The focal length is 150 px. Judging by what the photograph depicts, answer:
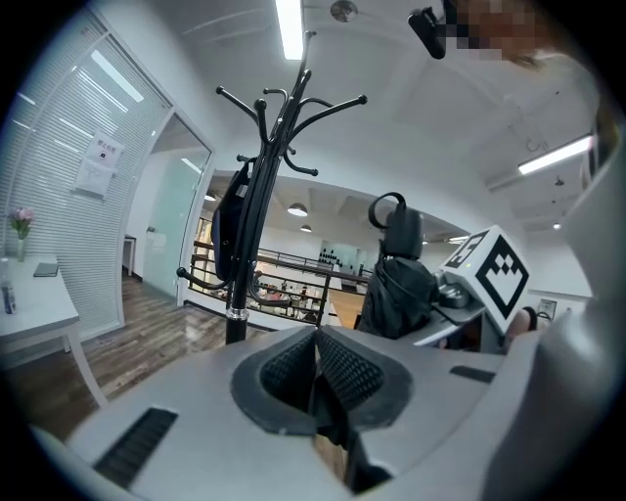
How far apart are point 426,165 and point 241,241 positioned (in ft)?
9.34

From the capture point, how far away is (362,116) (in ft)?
5.88

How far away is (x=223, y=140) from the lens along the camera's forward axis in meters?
1.78

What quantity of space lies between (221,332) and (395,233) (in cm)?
205.7

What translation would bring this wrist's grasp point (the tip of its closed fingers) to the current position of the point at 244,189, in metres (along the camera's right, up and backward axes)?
(-0.177, 0.201, -0.211)

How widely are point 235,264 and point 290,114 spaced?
40.2 centimetres

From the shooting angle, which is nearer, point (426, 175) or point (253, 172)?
point (253, 172)

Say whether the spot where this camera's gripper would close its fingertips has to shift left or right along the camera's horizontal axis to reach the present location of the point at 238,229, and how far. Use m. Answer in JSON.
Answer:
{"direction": "left", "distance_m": 0.170}

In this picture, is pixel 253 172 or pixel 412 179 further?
pixel 412 179

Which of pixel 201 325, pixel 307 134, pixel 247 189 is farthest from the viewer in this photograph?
pixel 307 134

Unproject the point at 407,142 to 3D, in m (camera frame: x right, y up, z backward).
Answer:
(1.496, 1.738, -1.810)

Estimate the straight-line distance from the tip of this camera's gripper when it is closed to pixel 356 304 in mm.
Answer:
1361

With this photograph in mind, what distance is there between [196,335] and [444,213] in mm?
3768

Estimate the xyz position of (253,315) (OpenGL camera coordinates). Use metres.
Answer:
(-0.895, -0.970, -2.001)

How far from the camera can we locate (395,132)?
1799 millimetres

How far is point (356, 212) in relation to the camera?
10.878 feet

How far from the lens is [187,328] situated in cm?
128.1

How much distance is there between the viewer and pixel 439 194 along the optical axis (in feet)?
6.09

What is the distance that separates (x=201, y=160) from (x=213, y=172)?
0.28 meters

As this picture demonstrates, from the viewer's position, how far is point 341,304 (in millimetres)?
1281

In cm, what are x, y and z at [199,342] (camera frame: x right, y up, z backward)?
(-119.4, -96.2, -114.9)

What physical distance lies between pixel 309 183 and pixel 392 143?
1476 millimetres

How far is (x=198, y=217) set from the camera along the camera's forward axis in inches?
71.03

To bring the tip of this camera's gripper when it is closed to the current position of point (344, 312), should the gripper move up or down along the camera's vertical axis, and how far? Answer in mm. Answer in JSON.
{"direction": "down", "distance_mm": 431}

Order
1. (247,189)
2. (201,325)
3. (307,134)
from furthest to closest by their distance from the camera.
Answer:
(307,134)
(201,325)
(247,189)

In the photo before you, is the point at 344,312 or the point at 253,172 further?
the point at 344,312

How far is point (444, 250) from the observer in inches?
147.22
